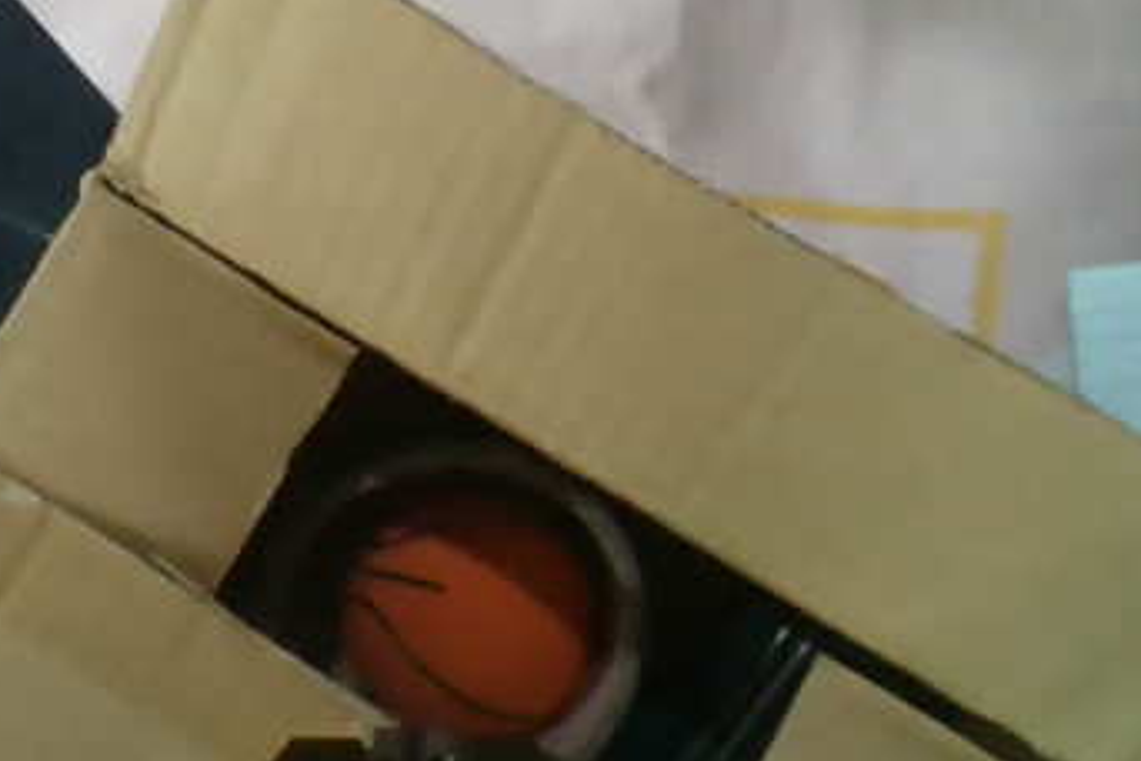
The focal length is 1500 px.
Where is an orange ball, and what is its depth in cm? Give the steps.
Position in the image: (468, 625)
Endpoints: (345, 617), (595, 617)
Size in the image = 595 - 345 = 250 px
Real size ~ 5.6 cm
Depth = focal length * real size / size in the image = 1500 * 5.6 / 250 = 33.6 cm
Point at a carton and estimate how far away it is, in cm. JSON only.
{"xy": [355, 205], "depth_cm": 24.3}
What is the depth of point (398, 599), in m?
0.335
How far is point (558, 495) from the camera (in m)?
0.335
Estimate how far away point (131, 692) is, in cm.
24.7
